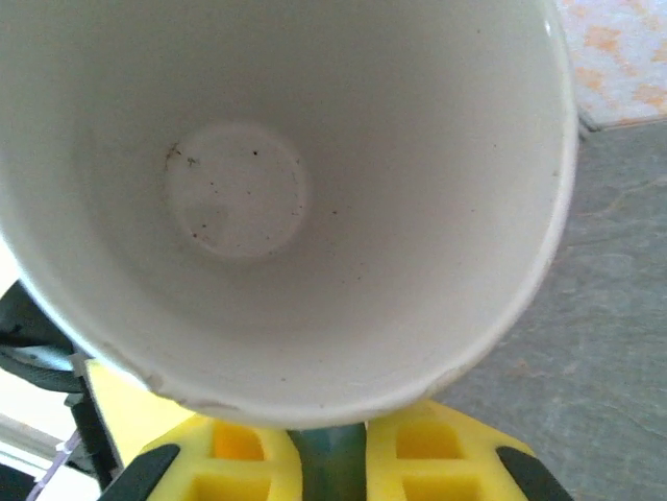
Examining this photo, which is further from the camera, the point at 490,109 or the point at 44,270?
the point at 490,109

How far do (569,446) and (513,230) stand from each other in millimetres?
506

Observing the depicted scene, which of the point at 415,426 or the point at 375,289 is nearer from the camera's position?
the point at 415,426

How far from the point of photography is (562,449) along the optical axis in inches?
18.25

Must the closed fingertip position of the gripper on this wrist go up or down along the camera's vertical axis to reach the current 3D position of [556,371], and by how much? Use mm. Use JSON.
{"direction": "down", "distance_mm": 127}

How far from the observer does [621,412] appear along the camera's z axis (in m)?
0.434

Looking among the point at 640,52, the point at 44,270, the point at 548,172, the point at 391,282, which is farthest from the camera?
the point at 640,52

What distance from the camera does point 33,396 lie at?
0.637m

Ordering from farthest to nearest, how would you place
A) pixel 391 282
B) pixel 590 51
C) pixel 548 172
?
pixel 590 51 → pixel 391 282 → pixel 548 172

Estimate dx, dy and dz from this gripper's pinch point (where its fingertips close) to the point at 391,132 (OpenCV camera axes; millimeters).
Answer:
(13, -64, 9)

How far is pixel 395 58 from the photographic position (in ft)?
0.297

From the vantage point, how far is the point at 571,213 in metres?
0.671

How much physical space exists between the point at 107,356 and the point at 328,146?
0.088 meters

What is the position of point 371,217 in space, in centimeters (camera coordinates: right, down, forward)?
(0.9, -0.8, 10.9)

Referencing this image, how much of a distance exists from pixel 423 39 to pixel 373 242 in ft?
0.155

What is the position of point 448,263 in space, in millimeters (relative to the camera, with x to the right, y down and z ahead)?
(22, 3, 81)

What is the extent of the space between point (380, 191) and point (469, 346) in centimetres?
5.7

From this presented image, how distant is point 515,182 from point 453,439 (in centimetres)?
4.6

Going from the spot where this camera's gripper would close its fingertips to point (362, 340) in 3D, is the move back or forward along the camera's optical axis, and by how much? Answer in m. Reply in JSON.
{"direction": "back", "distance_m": 0.017}

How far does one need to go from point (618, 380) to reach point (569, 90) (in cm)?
50.9

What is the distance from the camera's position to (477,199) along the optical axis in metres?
0.082

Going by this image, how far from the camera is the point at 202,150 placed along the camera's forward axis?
122mm

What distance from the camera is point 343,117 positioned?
4.39 inches

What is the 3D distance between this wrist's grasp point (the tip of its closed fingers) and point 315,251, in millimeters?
44

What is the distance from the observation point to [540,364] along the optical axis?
1.817ft

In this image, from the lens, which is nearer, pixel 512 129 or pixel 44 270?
pixel 44 270

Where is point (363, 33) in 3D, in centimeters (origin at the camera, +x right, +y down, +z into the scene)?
(0.6, -4.7, 8.9)
